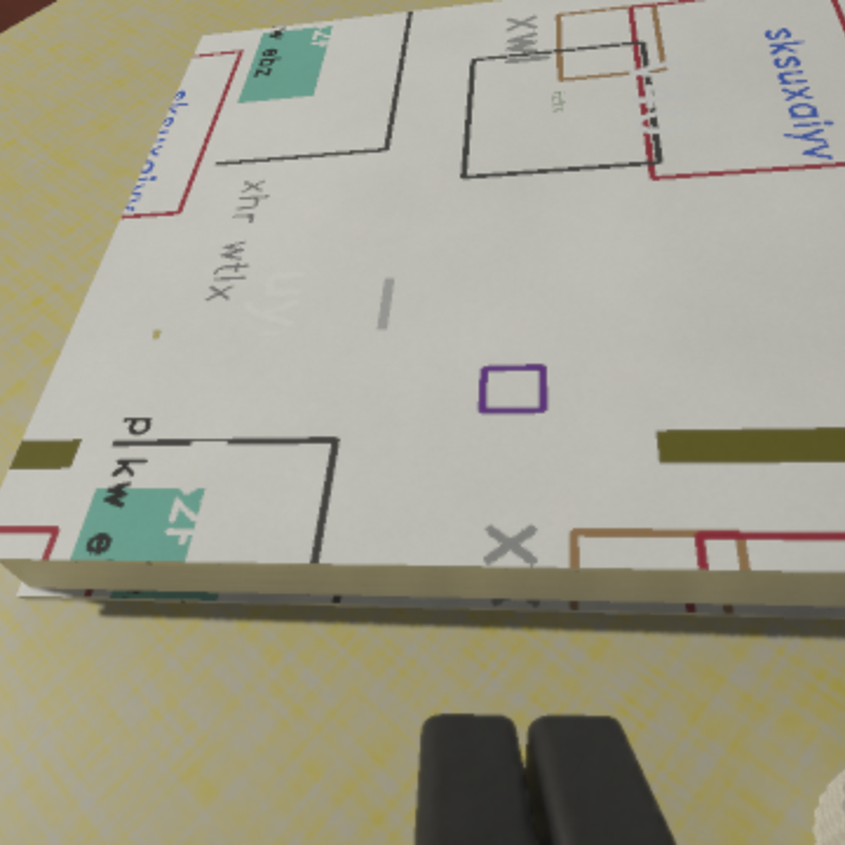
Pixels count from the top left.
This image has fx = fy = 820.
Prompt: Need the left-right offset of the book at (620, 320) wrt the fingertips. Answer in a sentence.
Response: The left/right displacement of the book at (620, 320) relative to the tool tip is 2.5 centimetres right.

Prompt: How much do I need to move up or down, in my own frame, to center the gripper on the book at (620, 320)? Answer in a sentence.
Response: In the gripper's frame, the book at (620, 320) sits relative to its pointing line, up or down, at 3.5 centimetres up.

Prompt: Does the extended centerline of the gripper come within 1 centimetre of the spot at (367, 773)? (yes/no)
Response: No

